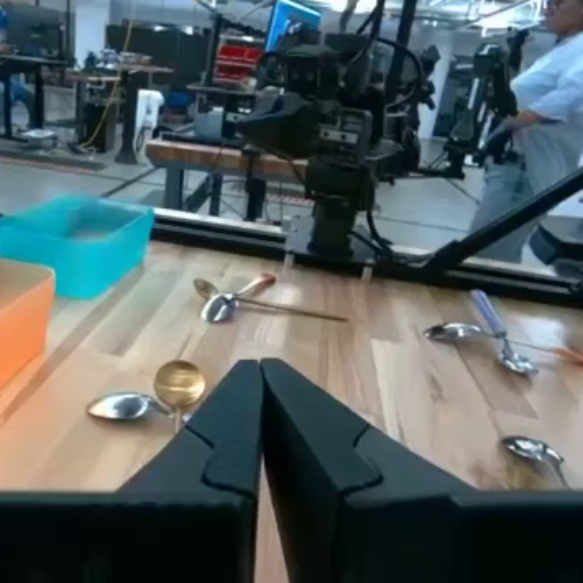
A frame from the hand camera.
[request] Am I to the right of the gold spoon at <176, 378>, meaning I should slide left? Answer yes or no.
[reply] Yes.
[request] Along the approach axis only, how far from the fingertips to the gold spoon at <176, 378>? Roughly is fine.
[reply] The gold spoon at <176, 378>: 0.29 m.
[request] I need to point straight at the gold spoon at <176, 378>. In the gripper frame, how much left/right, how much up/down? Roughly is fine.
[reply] Shift 0.04 m to the left and 0.16 m down.
